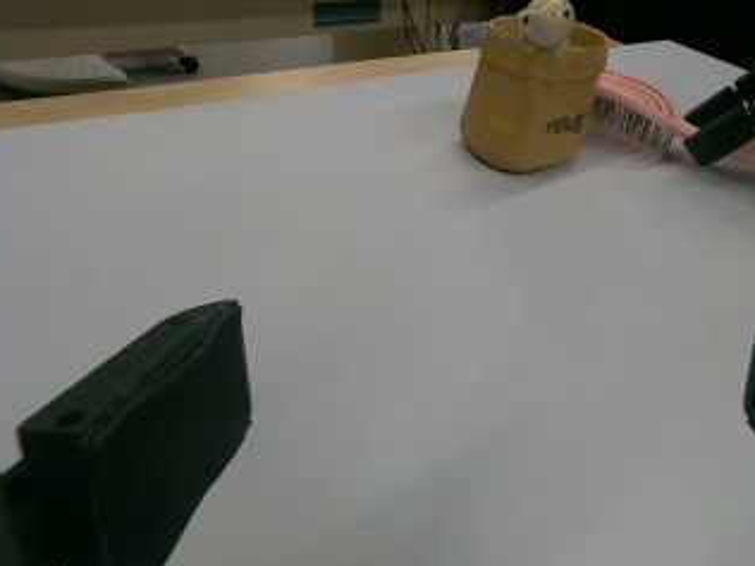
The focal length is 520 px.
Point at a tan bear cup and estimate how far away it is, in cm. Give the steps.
Pixel: (524, 120)
Edges: (473, 79), (591, 109)
Apparent span = √((591 − 473)² + (109 − 79)²) = 122 px
Actual span ≈ 7.6 cm
Depth = focal length × actual span ÷ apparent span = 520 × 7.6 ÷ 122 = 32.4 cm
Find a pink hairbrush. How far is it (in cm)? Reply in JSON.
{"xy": [636, 113], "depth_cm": 38.7}
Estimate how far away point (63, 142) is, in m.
0.301
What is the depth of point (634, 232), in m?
0.297
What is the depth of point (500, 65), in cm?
30.0
